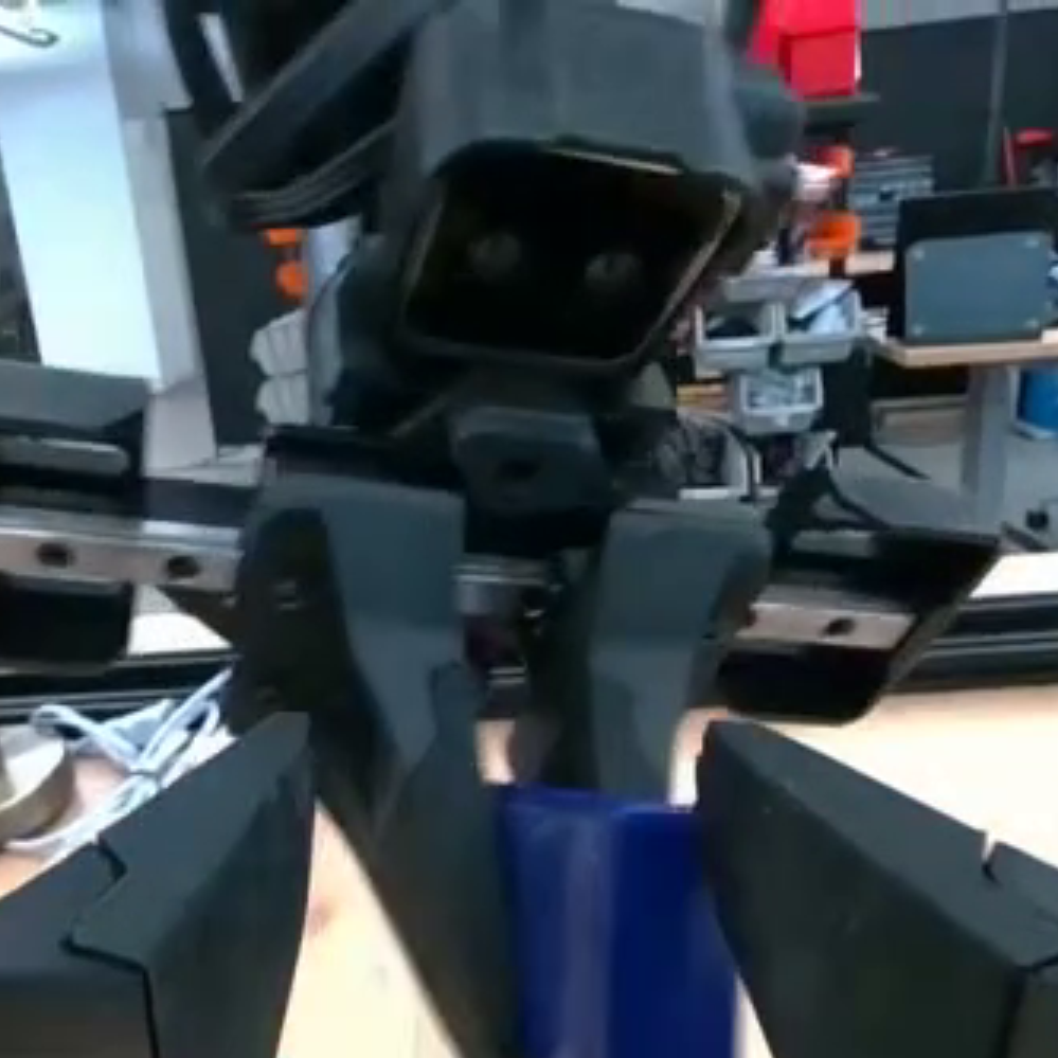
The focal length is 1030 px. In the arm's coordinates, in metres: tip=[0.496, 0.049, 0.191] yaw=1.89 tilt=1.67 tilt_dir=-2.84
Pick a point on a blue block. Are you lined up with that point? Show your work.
Blue block: at (627, 970)
Spot straight below the gripper: (519, 962)
Gap right in the picture: about 0.010 m
Gap up in the picture: about -0.013 m
Picture right, in the arm's axes = (cos(yaw), sin(yaw)) = (cos(1.89), sin(1.89)) = (-0.314, 0.949)
Picture up, in the arm's axes = (-sin(yaw), cos(yaw)) = (-0.949, -0.314)
Move = gap right * picture right + gap up * picture up = 0.010 * (-0.314, 0.949) + (-0.013) * (-0.949, -0.314) = (0.009, 0.014) m
New position = tip + move = (0.496, 0.049) + (0.009, 0.014) = (0.505, 0.063) m
Length of the move = sqrt(0.009^2 + 0.014^2) = 0.017 m
Lined up (within 0.02 m)? 0.017 < 0.02, so yes
